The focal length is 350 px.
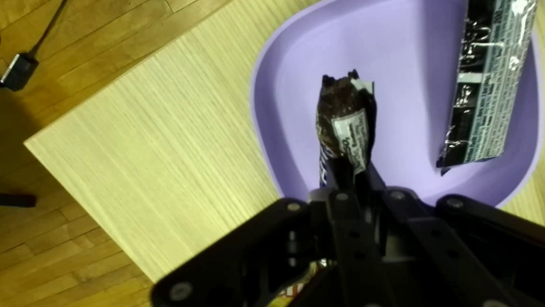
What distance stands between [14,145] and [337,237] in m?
1.311

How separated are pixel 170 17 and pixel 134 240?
2.506ft

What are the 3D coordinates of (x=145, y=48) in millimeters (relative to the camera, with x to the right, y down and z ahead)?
(-350, -291, 963)

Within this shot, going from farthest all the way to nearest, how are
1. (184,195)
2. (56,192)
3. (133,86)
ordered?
1. (56,192)
2. (184,195)
3. (133,86)

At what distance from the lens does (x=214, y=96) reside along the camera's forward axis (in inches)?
10.22

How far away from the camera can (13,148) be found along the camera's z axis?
1.120 meters

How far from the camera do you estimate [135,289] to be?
1.317 m

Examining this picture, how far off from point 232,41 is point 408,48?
12.2 centimetres

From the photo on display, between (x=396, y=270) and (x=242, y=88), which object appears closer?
(x=396, y=270)

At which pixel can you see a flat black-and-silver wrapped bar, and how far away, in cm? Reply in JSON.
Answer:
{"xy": [493, 81], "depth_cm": 20.2}

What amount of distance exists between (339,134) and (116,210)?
23.4 cm

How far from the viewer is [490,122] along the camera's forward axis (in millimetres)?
219

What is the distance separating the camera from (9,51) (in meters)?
0.996

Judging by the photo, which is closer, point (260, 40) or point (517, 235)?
point (517, 235)

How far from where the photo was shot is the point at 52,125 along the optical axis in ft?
0.913

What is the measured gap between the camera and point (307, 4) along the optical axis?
0.752 ft

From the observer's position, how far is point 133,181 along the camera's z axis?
0.293m

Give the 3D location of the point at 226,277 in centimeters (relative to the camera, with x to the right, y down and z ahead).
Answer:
(-1.1, 3.1, 8.9)
